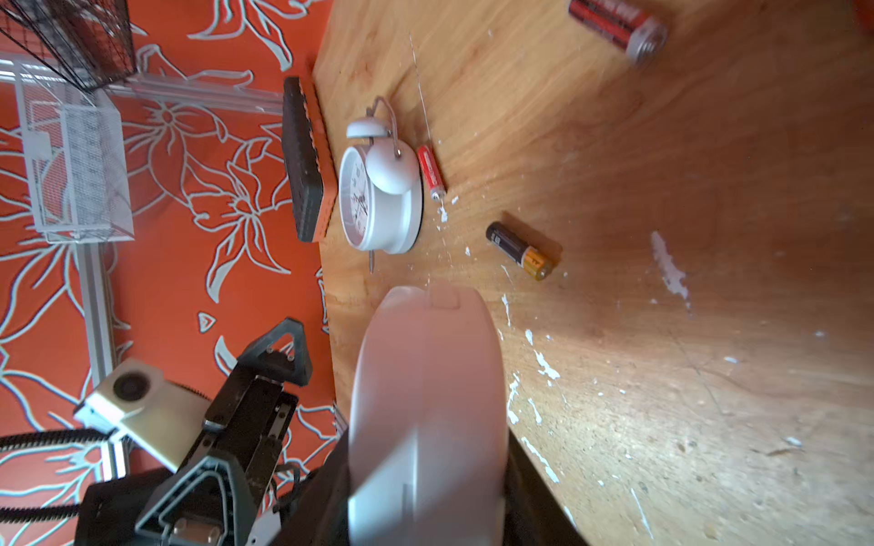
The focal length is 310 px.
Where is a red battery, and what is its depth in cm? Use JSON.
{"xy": [432, 177], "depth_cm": 26.6}
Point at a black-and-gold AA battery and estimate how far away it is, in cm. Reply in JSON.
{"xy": [520, 251], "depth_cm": 18.6}
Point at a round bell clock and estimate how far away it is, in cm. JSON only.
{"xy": [380, 180], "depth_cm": 27.0}
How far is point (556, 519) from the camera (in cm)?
6.2
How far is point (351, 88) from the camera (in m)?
0.453
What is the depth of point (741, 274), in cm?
11.2
